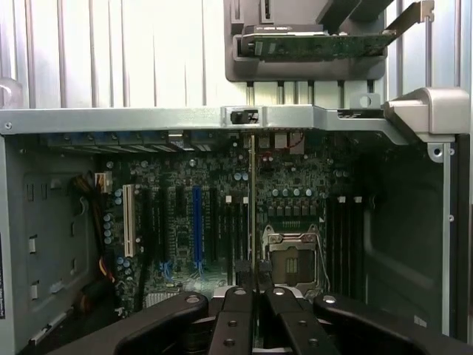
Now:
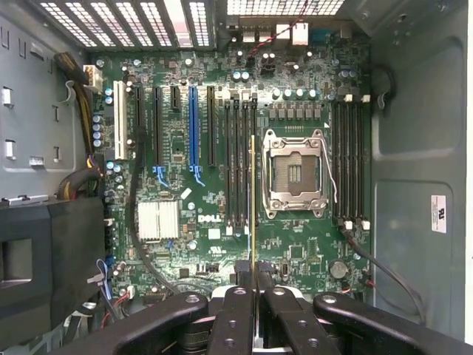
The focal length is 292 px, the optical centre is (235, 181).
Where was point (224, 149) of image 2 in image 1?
[226, 243]
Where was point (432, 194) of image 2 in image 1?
[415, 315]
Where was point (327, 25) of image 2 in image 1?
[321, 133]
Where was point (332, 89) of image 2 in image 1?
[327, 186]
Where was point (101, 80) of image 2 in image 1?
[111, 183]
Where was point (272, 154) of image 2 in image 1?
[270, 249]
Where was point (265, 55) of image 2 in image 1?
[264, 159]
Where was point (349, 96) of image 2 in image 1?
[343, 198]
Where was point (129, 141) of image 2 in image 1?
[138, 240]
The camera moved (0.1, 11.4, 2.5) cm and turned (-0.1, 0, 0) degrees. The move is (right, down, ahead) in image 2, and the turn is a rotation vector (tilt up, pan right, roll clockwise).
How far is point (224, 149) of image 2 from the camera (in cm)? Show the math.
In image 1: (226, 243)
Lens distortion: small
Corrected for the turn = (226, 243) rotated by (0.1, 0, 0) degrees = (226, 242)
Parallax in y = 242 - 149 = 93 px
Pixels from centre = 242 - 181 = 61 px
Depth = (focal length * move down - pixels from centre * move ahead) / parallax = (292 * 11.4 - 61 * 2.5) / 93 = (3328.8 - 152.5) / 93 = 3176.3 / 93 = 34.2 cm
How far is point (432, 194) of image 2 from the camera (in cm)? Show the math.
In image 1: (415, 315)
Lens distortion: small
Corrected for the turn = (415, 315) rotated by (0.1, 0, 0) degrees = (415, 314)
Parallax in y = 314 - 194 = 120 px
Pixels from centre = 314 - 181 = 133 px
Depth = (focal length * move down - pixels from centre * move ahead) / parallax = (292 * 11.4 - 133 * 2.5) / 120 = (3328.8 - 332.5) / 120 = 2996.3 / 120 = 25.0 cm
